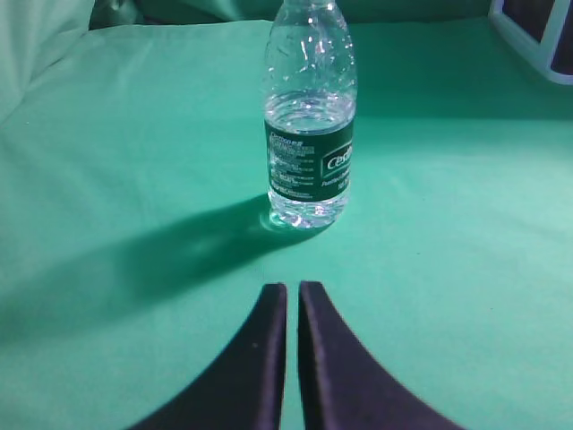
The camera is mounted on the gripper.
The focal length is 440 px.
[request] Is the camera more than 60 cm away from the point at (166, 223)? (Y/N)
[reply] N.
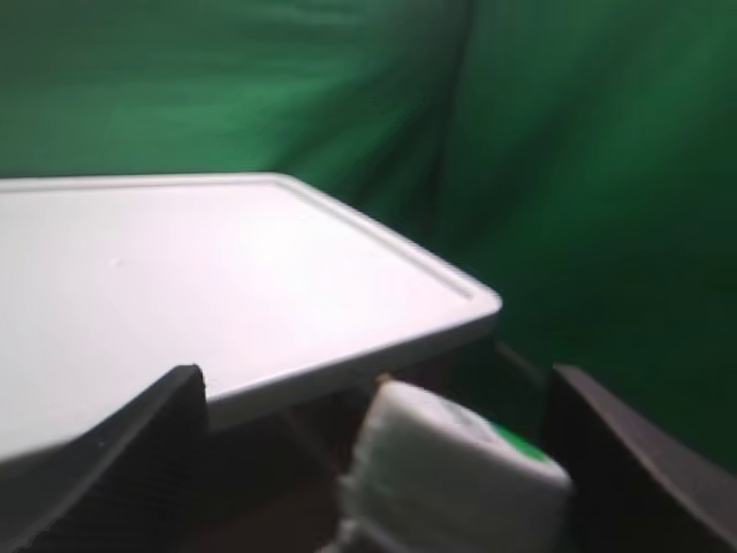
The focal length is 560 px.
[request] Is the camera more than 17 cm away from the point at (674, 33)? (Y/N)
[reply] Y.
